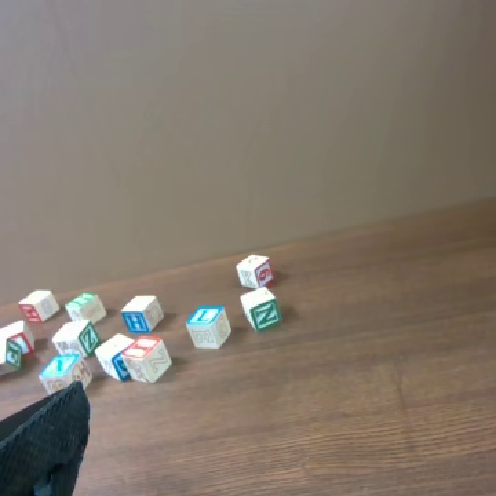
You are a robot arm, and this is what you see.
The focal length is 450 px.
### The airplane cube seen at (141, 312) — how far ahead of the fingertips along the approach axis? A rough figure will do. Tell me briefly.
Close to 341 millimeters.

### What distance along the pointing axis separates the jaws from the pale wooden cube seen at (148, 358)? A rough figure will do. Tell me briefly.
About 258 millimeters, forward only.

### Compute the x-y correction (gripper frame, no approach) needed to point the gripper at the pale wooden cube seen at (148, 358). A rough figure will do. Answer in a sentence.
Move the gripper 146 millimeters to the left and 194 millimeters down.

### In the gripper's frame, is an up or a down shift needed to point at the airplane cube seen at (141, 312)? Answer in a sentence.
In the gripper's frame, the vertical direction toward the airplane cube seen at (141, 312) is down.

